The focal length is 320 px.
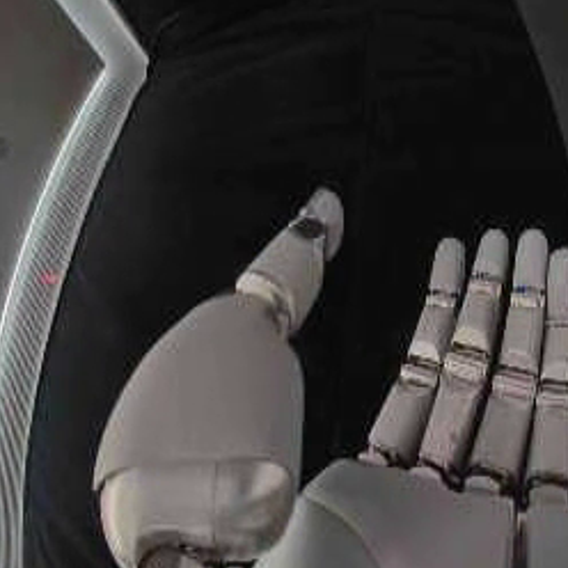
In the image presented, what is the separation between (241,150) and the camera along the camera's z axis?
97.2 centimetres

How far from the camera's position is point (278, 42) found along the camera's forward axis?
1.09 m

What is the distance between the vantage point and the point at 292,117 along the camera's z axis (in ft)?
3.01

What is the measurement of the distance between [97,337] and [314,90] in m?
1.01

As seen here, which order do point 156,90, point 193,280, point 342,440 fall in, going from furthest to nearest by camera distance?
point 156,90 → point 193,280 → point 342,440

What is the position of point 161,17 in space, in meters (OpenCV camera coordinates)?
(-0.715, -1.135, 1.424)

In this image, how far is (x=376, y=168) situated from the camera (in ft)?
2.40

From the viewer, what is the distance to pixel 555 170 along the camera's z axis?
506 millimetres

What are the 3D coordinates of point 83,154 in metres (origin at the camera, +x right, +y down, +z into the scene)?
(-1.000, -0.492, 1.345)

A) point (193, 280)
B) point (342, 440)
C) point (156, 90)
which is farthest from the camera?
point (156, 90)

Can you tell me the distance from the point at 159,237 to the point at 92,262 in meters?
0.42

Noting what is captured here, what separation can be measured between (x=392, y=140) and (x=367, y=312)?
37.3cm

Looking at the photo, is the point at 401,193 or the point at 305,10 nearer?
the point at 401,193

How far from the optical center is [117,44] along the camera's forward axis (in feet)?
4.60

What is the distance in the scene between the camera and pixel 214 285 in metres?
0.84

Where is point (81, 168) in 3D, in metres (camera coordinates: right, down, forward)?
(-1.003, -0.437, 1.342)

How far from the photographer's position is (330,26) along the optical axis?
0.99 metres

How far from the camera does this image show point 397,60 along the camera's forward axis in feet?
2.66

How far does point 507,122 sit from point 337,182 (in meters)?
0.46

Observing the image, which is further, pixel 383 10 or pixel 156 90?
pixel 156 90

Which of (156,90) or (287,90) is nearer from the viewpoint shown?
(287,90)

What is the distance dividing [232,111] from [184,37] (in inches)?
28.66

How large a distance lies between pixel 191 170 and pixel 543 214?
1.06m
